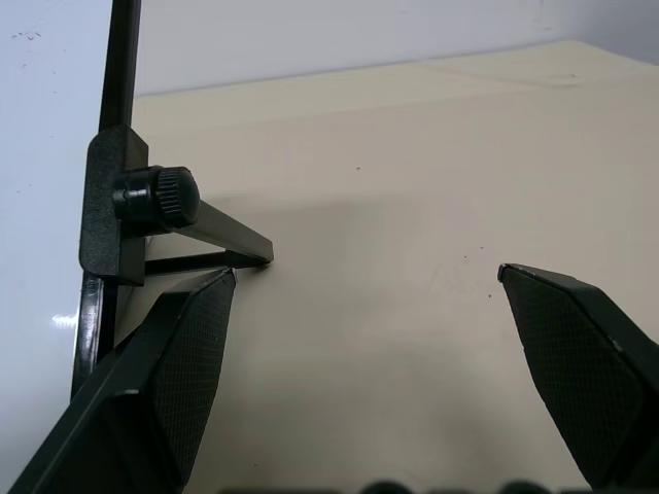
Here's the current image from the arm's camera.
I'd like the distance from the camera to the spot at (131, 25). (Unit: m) It's about 0.118 m away.
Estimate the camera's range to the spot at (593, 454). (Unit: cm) Around 6.9 cm.
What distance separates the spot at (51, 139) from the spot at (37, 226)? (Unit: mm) Around 25 mm.
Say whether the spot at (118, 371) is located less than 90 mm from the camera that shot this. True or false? true
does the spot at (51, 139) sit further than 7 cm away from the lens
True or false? true
